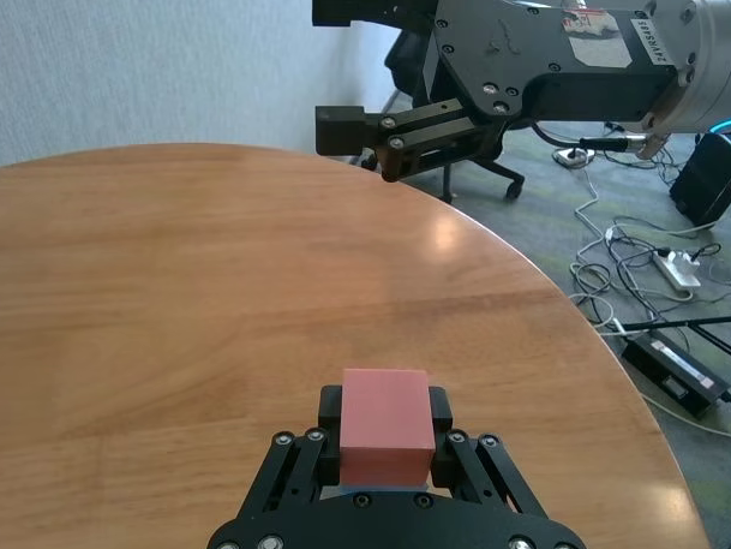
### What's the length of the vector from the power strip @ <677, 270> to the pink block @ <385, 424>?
163.9 cm

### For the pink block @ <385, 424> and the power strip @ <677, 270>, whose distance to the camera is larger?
The power strip

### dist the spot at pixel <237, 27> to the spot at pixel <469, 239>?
65.1 cm

